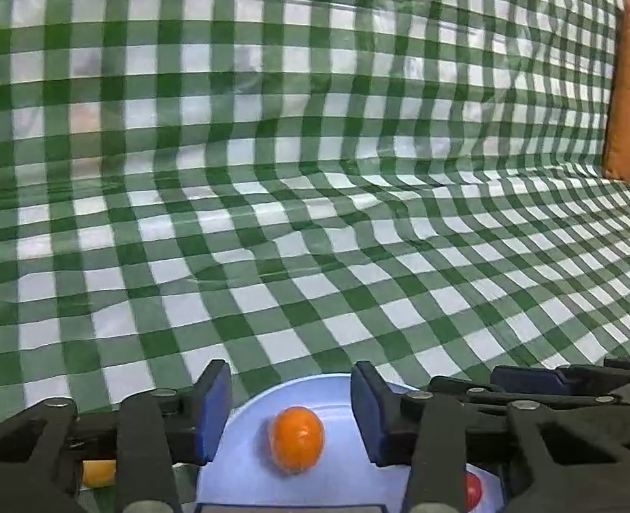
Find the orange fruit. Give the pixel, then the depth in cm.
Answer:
(298, 430), 29.0 cm

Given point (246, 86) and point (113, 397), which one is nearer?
point (113, 397)

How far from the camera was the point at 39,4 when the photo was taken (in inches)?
14.78

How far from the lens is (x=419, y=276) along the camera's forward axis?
1.642ft

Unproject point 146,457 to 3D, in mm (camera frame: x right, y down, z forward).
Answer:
(-28, 34, 73)

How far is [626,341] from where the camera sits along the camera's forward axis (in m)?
0.478

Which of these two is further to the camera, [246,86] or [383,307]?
[246,86]

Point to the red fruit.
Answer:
(470,492)

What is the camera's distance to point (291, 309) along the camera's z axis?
42.4 cm

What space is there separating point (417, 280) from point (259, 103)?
27.5 cm

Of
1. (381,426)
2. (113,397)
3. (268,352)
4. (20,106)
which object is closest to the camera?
(381,426)

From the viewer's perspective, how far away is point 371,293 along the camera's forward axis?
46.1 cm

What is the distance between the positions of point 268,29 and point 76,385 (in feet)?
1.433

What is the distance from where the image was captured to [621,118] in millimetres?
933

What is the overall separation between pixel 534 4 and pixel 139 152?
0.711 metres

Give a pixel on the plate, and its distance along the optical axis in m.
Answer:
(236,471), 0.277 m

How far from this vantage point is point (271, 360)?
370 mm

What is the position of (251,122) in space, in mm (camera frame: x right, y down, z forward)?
(-75, -160, 563)

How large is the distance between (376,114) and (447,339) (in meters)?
0.345

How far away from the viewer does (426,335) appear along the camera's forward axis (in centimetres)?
43.5
